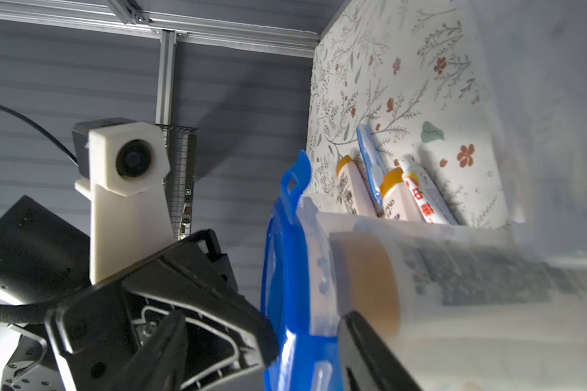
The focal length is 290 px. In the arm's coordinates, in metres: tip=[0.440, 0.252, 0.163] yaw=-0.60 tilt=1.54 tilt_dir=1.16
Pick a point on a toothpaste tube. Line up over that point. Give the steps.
Toothpaste tube: pixel (433, 206)
Going straight down, the gripper lands at: (308, 330)
Error right in the picture ~ -0.043 m, after correcting for the viewing angle (in raw pixels, the point is right of the landing spot)
Error up in the picture ~ 0.114 m
Picture right, in the arm's axes = (cos(yaw), sin(yaw)) = (cos(-0.60), sin(-0.60)) = (0.825, -0.565)
Picture up, in the arm's axes = (-sin(yaw), cos(yaw)) = (0.565, 0.825)
Move = error right * picture right + error up * picture up = -0.043 * (0.825, -0.565) + 0.114 * (0.565, 0.825) = (0.029, 0.118) m
Goal = tip + move = (0.440, 0.252) + (0.029, 0.118) = (0.469, 0.370) m
Length of the move = sqrt(0.029**2 + 0.118**2) = 0.122 m
Lined up before moving (within 0.02 m)? 0.122 >= 0.02, so no
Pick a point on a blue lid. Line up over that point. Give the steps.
Blue lid: pixel (303, 378)
Going straight down, the gripper lands at: (308, 330)
Error right in the picture ~ -0.012 m
Error up in the picture ~ -0.009 m
Picture right, in the arm's axes = (cos(yaw), sin(yaw)) = (cos(-0.60), sin(-0.60)) = (0.825, -0.565)
Picture up, in the arm's axes = (-sin(yaw), cos(yaw)) = (0.565, 0.825)
Move = error right * picture right + error up * picture up = -0.012 * (0.825, -0.565) + (-0.009) * (0.565, 0.825) = (-0.015, -0.001) m
Goal = tip + move = (0.440, 0.252) + (-0.015, -0.001) = (0.425, 0.251) m
Length of the move = sqrt((-0.015)**2 + (-0.001)**2) = 0.015 m
Lined up before moving (within 0.02 m)? 0.015 < 0.02, so yes
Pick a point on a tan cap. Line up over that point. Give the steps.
Tan cap: pixel (393, 178)
Going straight down, the gripper lands at: (308, 330)
Error right in the picture ~ -0.056 m, after correcting for the viewing angle (in raw pixels, the point is right of the landing spot)
Error up in the picture ~ 0.160 m
Picture right, in the arm's axes = (cos(yaw), sin(yaw)) = (cos(-0.60), sin(-0.60)) = (0.825, -0.565)
Picture up, in the arm's axes = (-sin(yaw), cos(yaw)) = (0.565, 0.825)
Move = error right * picture right + error up * picture up = -0.056 * (0.825, -0.565) + 0.160 * (0.565, 0.825) = (0.044, 0.164) m
Goal = tip + move = (0.440, 0.252) + (0.044, 0.164) = (0.484, 0.416) m
Length of the move = sqrt(0.044**2 + 0.164**2) = 0.170 m
Lined up before moving (within 0.02 m)? 0.170 >= 0.02, so no
